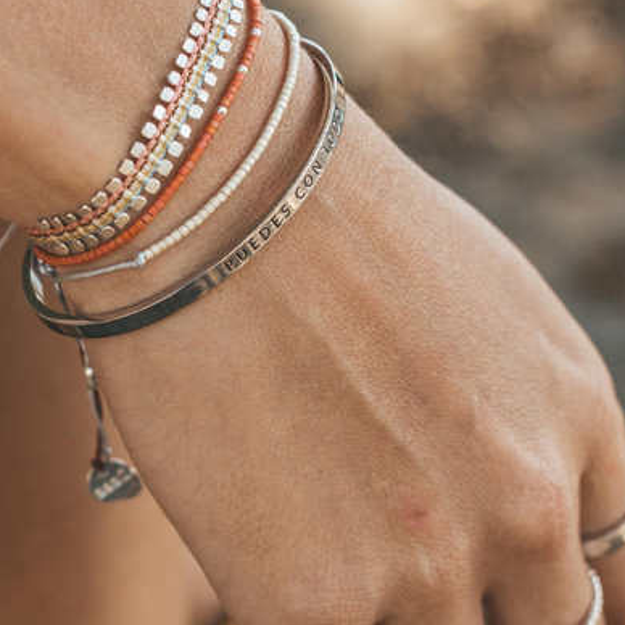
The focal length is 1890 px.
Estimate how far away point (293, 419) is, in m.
0.30
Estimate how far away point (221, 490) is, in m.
0.31
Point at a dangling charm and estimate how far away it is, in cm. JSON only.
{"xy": [103, 461], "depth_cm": 33.3}
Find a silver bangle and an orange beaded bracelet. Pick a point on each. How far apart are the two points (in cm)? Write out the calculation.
Silver bangle: at (226, 263), depth ≈ 29.9 cm
Orange beaded bracelet: at (192, 157), depth ≈ 29.7 cm
Gap in the image plane ≈ 1.8 cm
Depth gap = 29.9 − 29.7 = 0.2 cm
Distance = √(gap in the image plane² + depth gap²) = √(1.8² + 0.2²) = 1.8 cm
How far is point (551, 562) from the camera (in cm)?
31.7
